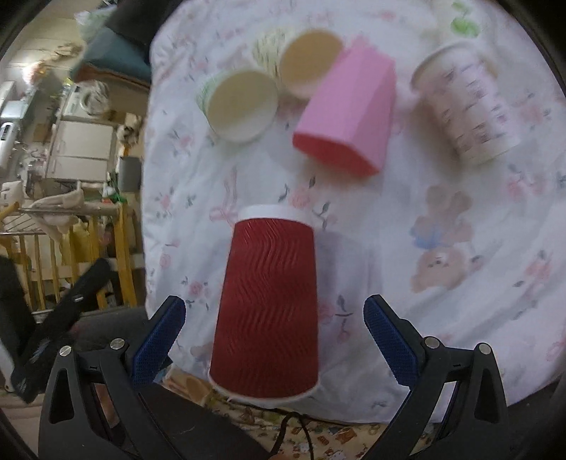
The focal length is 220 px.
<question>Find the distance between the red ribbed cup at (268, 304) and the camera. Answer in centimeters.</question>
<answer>From where the picture was taken, the red ribbed cup at (268, 304) is about 12.4 cm away.</answer>
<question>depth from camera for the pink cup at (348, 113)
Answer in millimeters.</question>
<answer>Looking through the camera, the pink cup at (348, 113) is about 108 mm away.</answer>
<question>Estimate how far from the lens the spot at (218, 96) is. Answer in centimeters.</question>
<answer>Relative to the camera, the spot at (218, 96) sits at a depth of 15.0 cm.</answer>
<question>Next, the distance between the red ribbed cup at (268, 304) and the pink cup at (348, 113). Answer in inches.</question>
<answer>The distance from the red ribbed cup at (268, 304) to the pink cup at (348, 113) is 4.8 in.</answer>
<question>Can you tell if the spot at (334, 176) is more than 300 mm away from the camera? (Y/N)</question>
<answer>N</answer>
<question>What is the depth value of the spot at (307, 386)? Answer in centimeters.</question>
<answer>Seen from the camera, the spot at (307, 386) lies at a depth of 11.3 cm.</answer>
